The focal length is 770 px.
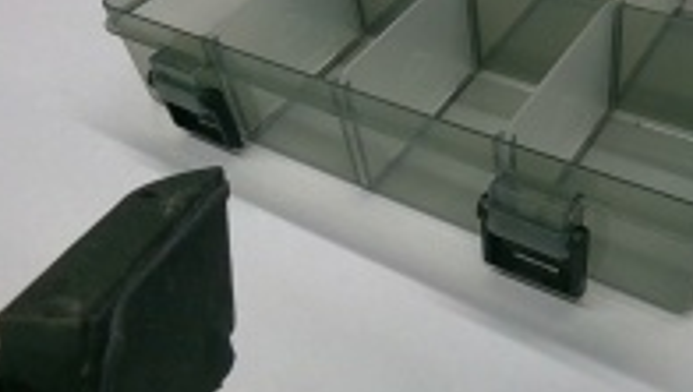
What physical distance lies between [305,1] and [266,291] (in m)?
0.10

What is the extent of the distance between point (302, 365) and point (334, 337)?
0.01 metres

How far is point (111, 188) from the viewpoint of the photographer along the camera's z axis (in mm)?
251

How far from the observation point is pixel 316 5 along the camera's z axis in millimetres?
255

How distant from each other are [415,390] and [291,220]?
68 millimetres

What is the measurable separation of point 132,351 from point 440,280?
0.451 feet

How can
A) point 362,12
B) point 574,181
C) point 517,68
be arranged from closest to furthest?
1. point 574,181
2. point 517,68
3. point 362,12

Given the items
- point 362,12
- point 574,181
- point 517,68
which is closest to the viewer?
point 574,181

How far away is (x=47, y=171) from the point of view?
0.26 metres

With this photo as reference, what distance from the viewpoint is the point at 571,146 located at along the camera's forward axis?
0.700 feet

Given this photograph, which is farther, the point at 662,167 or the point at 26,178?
the point at 26,178

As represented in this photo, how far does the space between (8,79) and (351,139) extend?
162 millimetres

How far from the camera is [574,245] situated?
0.17m

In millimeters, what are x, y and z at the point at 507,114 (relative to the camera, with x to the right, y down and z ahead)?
(51, -26, 239)

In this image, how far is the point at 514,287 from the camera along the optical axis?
0.20 meters

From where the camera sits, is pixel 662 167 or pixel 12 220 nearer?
pixel 662 167

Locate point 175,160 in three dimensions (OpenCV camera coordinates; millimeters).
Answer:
(-54, -12, 255)

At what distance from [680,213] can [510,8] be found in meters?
0.10

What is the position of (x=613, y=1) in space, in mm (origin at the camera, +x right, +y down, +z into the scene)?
(73, -53, 201)

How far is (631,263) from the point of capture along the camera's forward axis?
17.5cm

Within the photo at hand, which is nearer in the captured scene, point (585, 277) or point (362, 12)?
point (585, 277)

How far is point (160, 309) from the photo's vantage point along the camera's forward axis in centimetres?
7.6

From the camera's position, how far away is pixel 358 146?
0.21 meters
